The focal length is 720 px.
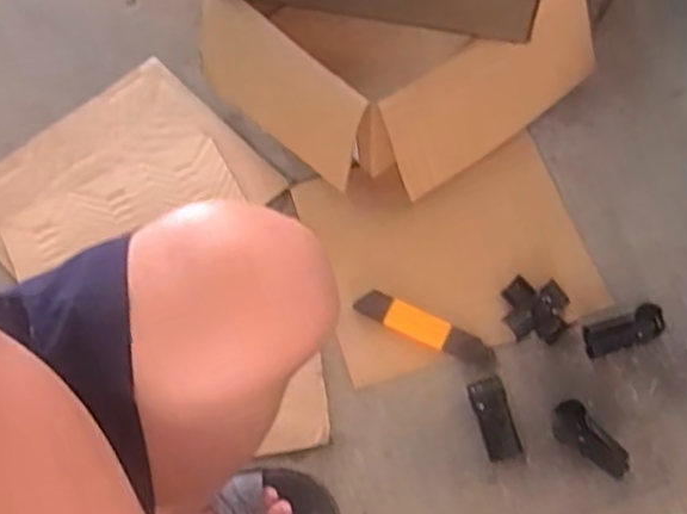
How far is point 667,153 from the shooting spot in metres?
0.84

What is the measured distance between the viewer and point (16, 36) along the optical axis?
994 millimetres

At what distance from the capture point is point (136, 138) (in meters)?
0.88

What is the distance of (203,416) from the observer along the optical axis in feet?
1.18

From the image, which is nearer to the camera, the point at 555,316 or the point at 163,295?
the point at 163,295

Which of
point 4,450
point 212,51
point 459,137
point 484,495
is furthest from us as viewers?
point 212,51

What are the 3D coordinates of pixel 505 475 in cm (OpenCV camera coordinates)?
(16.0, 21.6, 70.4)

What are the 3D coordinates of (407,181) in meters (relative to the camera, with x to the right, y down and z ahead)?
(0.071, -0.083, 0.794)

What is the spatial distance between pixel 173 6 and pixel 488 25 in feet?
1.45

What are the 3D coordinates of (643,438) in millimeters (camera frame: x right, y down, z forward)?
(305, 184, 717)

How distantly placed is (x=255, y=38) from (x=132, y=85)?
0.17 meters

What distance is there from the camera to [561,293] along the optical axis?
2.514 feet

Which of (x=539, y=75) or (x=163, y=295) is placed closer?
(x=163, y=295)

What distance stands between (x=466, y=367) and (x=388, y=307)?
4.11 inches

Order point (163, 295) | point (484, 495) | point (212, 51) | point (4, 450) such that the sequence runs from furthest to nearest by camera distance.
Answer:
point (212, 51) → point (484, 495) → point (163, 295) → point (4, 450)

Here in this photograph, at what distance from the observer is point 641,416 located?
0.73m

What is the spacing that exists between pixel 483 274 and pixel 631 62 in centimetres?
37.9

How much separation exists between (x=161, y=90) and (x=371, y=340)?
0.41 metres

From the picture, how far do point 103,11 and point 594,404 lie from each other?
0.81m

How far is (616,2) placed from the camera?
0.98 meters

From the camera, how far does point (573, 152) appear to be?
86.9 cm

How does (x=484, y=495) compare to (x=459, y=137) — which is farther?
(x=459, y=137)

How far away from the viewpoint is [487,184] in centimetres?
83.7
